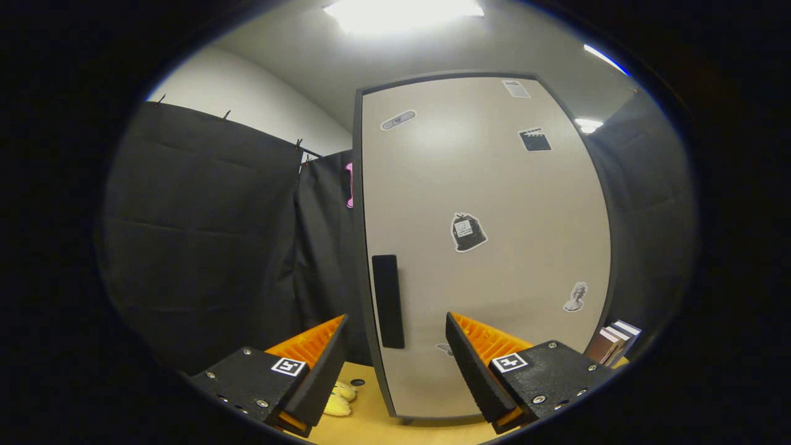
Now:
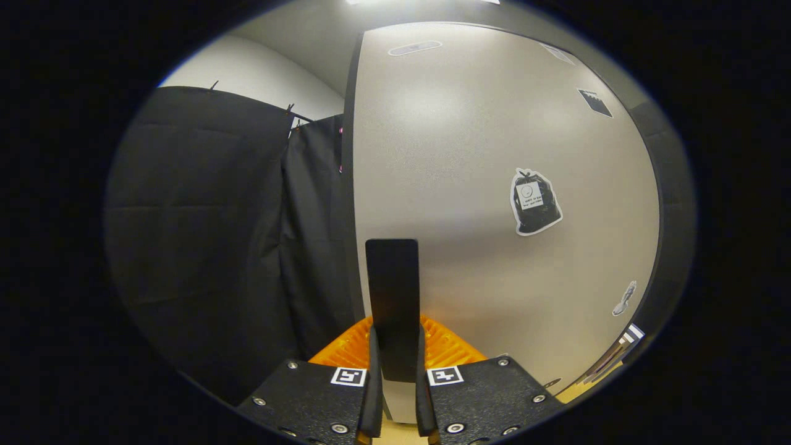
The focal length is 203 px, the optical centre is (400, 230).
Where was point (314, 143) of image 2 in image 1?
[323, 178]
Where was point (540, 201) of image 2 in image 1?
[470, 231]
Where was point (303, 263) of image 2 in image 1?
[315, 288]
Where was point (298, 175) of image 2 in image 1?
[310, 208]
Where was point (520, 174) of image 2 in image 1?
[457, 216]
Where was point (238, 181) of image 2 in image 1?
[256, 212]
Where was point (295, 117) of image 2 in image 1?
[304, 152]
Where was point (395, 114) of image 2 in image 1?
[383, 180]
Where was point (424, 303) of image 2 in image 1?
[404, 296]
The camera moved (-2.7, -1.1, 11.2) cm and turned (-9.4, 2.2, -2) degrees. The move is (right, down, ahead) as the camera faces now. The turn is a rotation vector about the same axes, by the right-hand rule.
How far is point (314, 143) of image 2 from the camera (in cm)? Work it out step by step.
In image 1: (323, 178)
Lens distortion: too large to triangulate
Depth by eye ≈ 112.2 cm
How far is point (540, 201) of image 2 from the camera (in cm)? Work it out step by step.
In image 1: (470, 231)
Lens distortion: too large to triangulate
Depth by eye ≈ 12.8 cm
